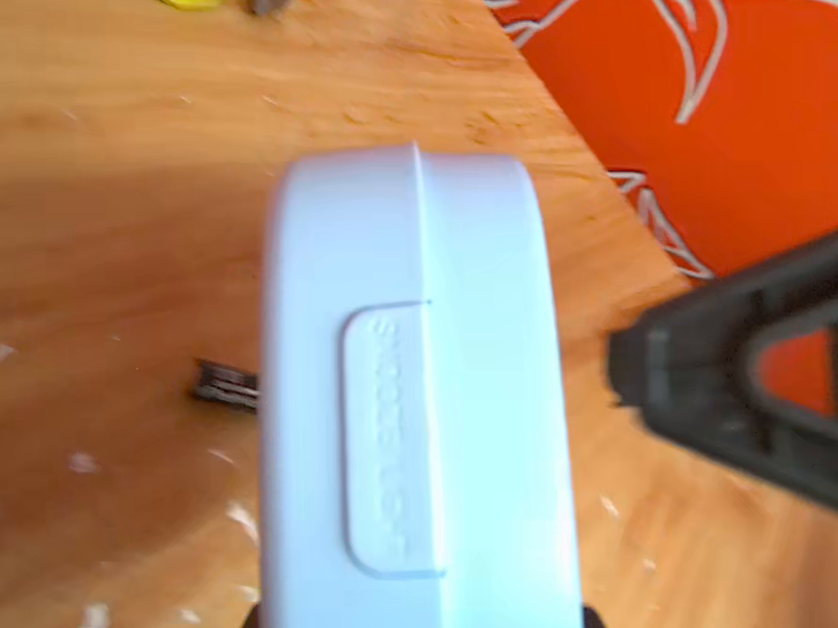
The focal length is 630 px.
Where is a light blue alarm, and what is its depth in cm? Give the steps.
Pixel: (412, 441)
Endpoints: (262, 472), (567, 461)
Size in the image = sqrt((567 - 262)^2 + (472 - 461)^2) = 305 px
Physical size ≈ 3.8 cm
Depth = focal length * physical size / size in the image = 630 * 3.8 / 305 = 7.8 cm
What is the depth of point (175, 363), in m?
0.232
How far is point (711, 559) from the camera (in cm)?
37.1
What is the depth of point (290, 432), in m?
0.076
